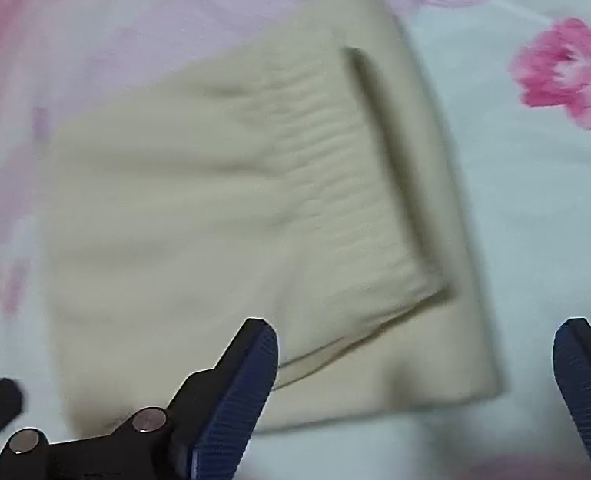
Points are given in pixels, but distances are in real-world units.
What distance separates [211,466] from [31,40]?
0.712 metres

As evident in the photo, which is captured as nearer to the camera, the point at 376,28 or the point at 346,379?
the point at 346,379

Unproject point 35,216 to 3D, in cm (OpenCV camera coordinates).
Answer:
(-29.1, -1.8, 46.7)

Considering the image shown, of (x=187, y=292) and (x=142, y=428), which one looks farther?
(x=187, y=292)

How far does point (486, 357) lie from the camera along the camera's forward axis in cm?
18.0

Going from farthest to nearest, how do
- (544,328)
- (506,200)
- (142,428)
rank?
(506,200) → (544,328) → (142,428)

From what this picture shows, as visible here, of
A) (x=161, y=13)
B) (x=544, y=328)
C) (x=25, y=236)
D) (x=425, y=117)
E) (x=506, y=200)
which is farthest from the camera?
(x=25, y=236)

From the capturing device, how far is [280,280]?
0.206m

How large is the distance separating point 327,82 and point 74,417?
0.938 ft

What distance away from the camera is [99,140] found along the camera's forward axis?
30.4 cm

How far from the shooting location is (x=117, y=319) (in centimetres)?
27.4

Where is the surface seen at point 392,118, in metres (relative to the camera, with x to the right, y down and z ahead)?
(0.049, -0.062, 0.234)

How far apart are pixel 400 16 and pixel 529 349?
0.689 ft

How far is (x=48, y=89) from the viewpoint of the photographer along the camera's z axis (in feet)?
1.648

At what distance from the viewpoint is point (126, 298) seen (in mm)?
270

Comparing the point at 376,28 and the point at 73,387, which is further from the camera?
the point at 73,387

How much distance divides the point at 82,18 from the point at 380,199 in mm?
498

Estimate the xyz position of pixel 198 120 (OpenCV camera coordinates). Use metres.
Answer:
(-0.055, -0.063, 0.251)

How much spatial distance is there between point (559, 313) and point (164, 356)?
0.648 feet

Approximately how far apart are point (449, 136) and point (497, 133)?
0.026 m

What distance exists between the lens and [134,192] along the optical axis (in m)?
0.275

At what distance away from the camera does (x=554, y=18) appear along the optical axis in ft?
0.683

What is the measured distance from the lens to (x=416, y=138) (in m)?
0.229
